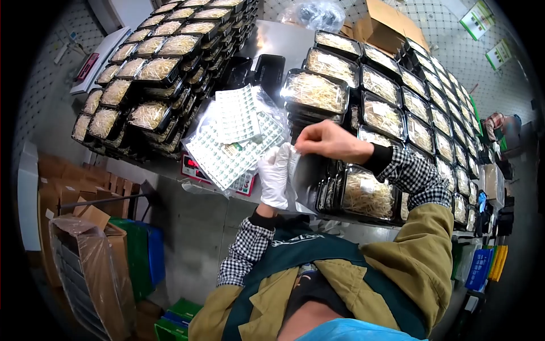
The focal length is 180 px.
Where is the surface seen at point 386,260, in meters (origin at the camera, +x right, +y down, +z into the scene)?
(0.163, 0.136, 0.212)

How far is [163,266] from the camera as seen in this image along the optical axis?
117.1 cm

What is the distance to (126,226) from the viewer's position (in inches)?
30.54

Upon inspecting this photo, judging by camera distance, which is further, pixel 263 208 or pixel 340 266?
pixel 263 208

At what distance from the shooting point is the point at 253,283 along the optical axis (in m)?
0.259

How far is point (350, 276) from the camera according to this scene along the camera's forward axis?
19.3 cm

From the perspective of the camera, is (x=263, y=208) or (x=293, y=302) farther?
(x=263, y=208)

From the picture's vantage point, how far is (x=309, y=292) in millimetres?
196

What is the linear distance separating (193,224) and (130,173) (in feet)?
3.737

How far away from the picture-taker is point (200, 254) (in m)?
1.455

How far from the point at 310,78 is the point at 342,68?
0.137m

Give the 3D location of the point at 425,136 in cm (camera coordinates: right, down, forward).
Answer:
(52.3, -13.4, 47.0)

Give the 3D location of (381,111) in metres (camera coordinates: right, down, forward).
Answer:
(0.301, -0.185, 0.444)

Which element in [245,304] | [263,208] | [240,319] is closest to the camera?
[240,319]

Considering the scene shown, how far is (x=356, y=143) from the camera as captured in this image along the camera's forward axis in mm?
273

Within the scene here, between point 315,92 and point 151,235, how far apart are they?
1.479 m

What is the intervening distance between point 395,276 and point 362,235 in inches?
60.79

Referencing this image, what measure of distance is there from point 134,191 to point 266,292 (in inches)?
69.78

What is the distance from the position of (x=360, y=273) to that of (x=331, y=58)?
580 millimetres

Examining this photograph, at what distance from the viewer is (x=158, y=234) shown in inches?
45.34

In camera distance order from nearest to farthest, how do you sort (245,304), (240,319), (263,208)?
(240,319) < (245,304) < (263,208)

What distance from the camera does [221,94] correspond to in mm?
575

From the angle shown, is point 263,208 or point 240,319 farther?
point 263,208
